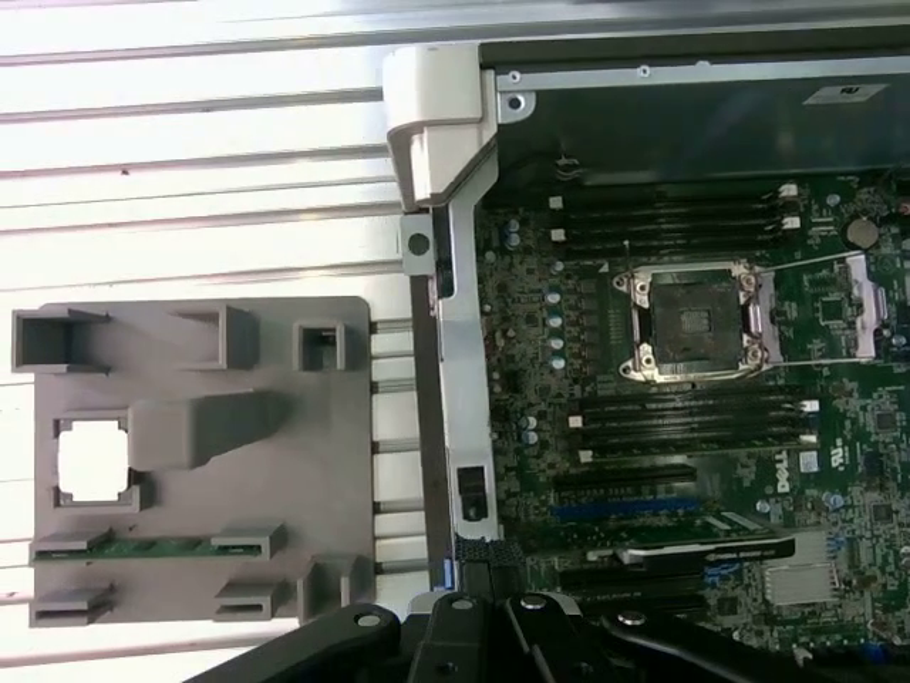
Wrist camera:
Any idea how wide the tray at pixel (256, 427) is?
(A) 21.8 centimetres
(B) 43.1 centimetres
(A) 21.8 centimetres
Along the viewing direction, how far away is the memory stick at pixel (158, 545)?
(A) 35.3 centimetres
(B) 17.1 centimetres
(A) 35.3 centimetres
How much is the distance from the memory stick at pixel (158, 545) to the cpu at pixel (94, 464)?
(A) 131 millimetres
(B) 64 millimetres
(B) 64 millimetres
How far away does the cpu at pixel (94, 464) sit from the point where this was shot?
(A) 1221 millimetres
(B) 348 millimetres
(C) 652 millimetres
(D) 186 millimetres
(B) 348 millimetres
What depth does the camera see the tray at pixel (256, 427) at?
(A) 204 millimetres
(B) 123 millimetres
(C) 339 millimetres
(C) 339 millimetres
